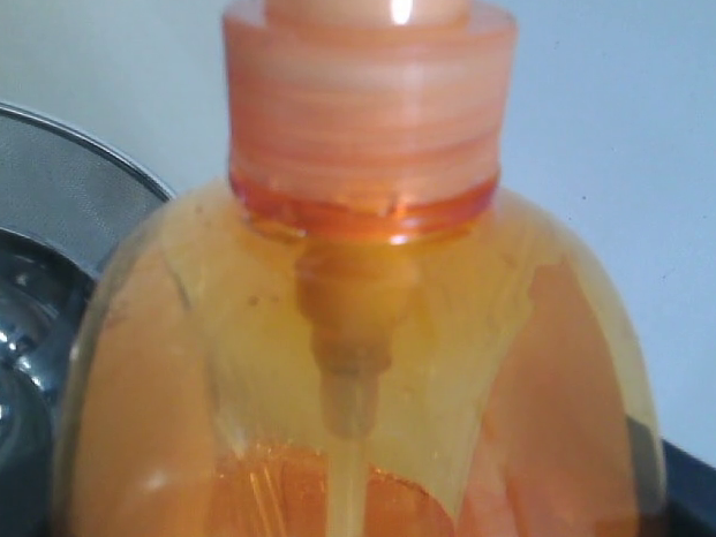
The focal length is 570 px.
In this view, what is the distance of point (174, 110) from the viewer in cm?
37.2

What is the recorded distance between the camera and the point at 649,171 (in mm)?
325

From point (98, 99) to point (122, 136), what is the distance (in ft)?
0.097

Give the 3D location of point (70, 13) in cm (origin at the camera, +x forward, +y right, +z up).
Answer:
(36.8, -18.9, 16.8)

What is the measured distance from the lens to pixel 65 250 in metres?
0.215

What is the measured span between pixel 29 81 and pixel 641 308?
412mm

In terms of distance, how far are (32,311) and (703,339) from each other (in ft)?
1.088

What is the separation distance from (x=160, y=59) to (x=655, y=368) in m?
0.362

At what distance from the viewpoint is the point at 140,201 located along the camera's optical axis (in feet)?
0.814

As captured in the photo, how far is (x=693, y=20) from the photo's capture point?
11.72 inches

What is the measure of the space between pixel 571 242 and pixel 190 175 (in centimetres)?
25.1

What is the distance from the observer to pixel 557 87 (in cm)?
35.6

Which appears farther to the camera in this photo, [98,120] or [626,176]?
[98,120]

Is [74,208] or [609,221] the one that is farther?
[609,221]

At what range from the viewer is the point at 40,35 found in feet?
1.229

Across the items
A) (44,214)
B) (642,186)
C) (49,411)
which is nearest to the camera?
(49,411)

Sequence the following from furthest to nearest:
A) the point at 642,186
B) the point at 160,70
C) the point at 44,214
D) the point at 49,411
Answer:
1. the point at 160,70
2. the point at 642,186
3. the point at 44,214
4. the point at 49,411

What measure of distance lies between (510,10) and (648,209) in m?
0.156

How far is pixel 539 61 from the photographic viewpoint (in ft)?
1.188

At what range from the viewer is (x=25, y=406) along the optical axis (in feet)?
0.662

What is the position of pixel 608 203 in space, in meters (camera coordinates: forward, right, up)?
(0.345, 0.151, 0.039)

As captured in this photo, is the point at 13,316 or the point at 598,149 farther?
the point at 598,149

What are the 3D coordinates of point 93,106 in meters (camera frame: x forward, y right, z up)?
(0.379, -0.178, 0.109)
